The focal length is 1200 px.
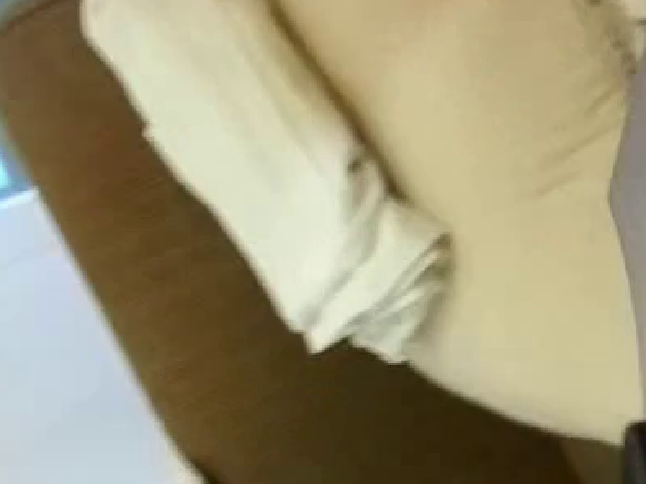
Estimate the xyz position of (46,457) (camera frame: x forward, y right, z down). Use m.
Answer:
(2.843, -0.631, 0.501)

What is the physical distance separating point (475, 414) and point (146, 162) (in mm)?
348

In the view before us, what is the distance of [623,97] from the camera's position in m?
0.468

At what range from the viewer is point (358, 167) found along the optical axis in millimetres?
513

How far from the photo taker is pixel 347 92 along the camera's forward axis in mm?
519

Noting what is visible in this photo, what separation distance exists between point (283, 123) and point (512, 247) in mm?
109

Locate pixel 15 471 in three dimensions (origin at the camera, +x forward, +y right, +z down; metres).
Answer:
(2.827, -0.696, 0.531)

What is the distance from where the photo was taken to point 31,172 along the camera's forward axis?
103.9cm

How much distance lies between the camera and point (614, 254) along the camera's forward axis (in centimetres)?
48.6

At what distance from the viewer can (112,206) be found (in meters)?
1.032

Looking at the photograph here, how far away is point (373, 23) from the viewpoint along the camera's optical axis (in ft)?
1.628

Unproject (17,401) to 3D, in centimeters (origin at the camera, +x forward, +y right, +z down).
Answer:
(281.9, -68.5, 36.8)

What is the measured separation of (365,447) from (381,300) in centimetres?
53.0

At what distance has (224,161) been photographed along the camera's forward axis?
552mm

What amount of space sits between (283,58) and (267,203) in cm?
6.5

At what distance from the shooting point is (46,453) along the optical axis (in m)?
2.844

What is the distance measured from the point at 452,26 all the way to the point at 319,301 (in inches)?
5.57

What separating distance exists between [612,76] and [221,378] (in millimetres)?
628
